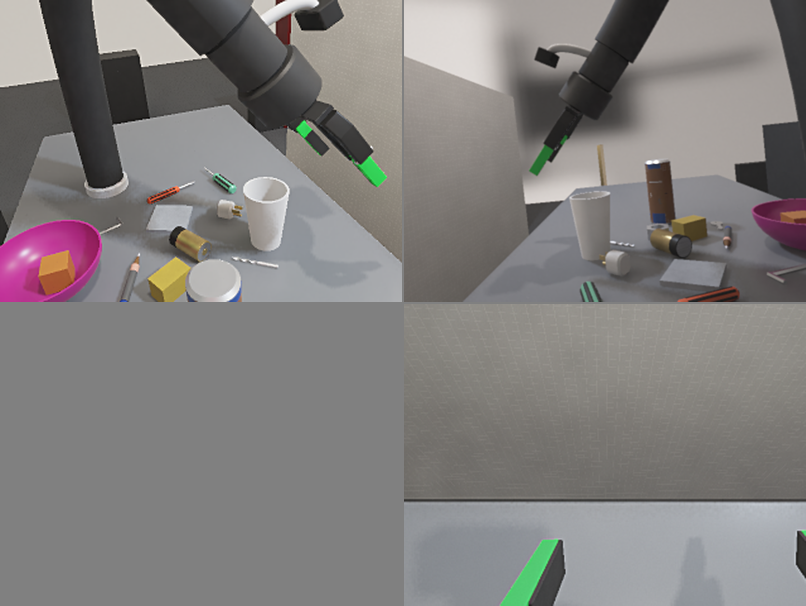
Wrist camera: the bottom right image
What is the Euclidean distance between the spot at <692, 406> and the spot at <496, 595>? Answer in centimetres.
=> 42.2 cm
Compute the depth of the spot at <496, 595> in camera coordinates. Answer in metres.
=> About 0.309 m.
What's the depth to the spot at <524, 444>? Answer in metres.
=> Around 0.760 m.
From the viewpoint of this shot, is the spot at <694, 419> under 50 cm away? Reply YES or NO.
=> NO.
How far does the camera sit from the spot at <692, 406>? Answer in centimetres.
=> Approximately 62.0 cm.
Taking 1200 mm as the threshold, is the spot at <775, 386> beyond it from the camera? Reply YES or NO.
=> NO.
